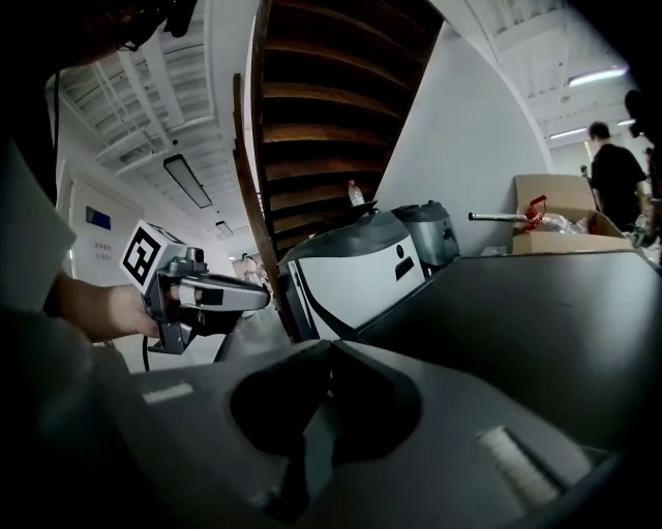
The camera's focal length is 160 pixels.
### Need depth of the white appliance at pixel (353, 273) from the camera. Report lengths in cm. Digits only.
49

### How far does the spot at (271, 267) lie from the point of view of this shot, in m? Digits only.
1.51

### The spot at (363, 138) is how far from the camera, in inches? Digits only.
44

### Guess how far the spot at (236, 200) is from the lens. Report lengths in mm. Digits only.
2869

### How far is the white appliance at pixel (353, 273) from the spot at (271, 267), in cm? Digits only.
122

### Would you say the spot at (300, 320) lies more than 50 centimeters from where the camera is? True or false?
True

